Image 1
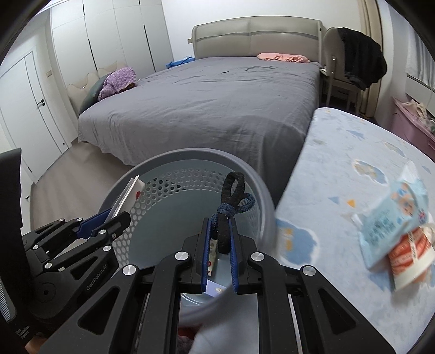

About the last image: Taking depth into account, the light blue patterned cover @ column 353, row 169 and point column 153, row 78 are 158 cm apart.
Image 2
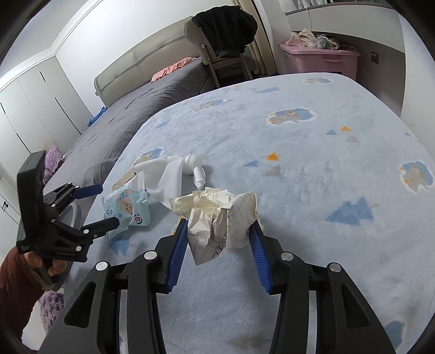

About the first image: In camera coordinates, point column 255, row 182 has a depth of 20 cm.
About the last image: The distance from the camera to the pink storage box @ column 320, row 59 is 63 cm.
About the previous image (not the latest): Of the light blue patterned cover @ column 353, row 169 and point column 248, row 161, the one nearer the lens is the light blue patterned cover @ column 353, row 169.
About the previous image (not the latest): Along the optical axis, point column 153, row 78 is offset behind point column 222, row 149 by 84 cm.
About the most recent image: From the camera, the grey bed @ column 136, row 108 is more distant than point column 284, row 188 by 46 cm.
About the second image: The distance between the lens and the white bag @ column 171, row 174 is 22 cm.
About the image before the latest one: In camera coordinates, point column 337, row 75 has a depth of 91 cm.
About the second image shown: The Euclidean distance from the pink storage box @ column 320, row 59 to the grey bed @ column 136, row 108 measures 105 cm.
